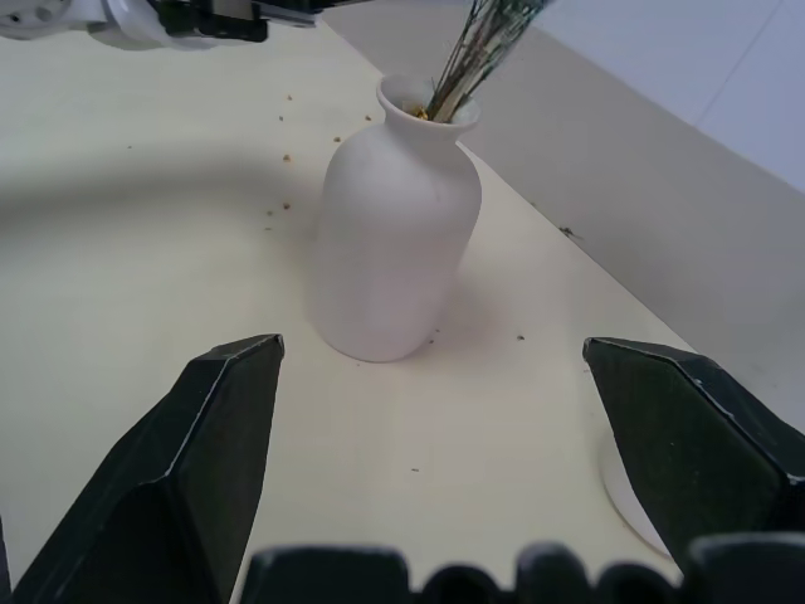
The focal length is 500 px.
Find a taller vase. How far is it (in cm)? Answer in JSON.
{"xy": [400, 204], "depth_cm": 21.8}
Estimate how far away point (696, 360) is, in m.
0.075
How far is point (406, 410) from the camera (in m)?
0.278
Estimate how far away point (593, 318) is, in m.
0.383
